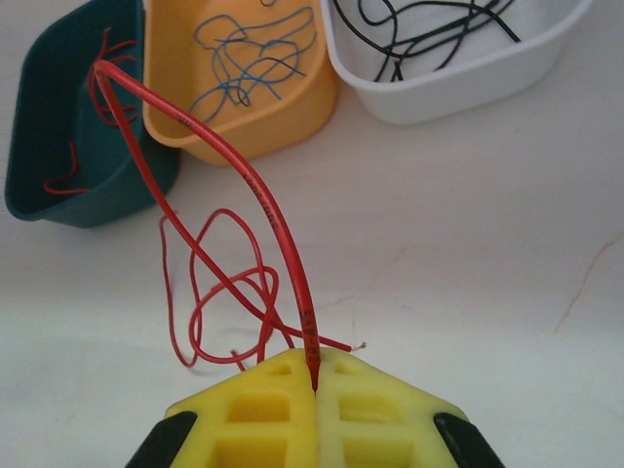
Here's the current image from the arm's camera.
sensor-to-point at (24, 193) distance ... 367 mm.
the point at (480, 415)/the point at (56, 422) closer to camera ... The point at (480, 415).
depth excess of the point at (493, 16) over the point at (528, 73) ... 46 mm.
d(the point at (24, 193), the point at (56, 422)) ... 215 mm.
distance from camera to the point at (476, 359) ... 236 mm.
range to the point at (464, 177) ... 272 mm.
